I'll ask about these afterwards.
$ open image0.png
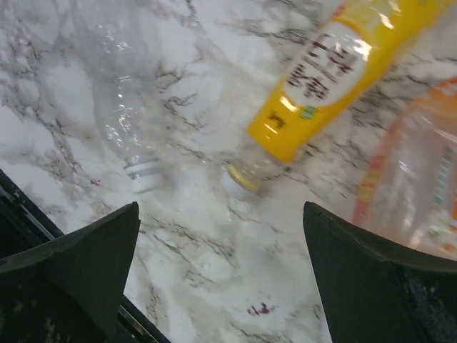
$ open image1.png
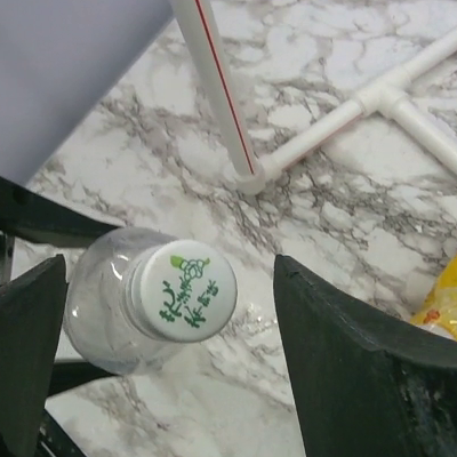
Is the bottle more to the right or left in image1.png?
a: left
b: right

a

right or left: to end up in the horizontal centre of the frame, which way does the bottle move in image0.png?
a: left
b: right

a

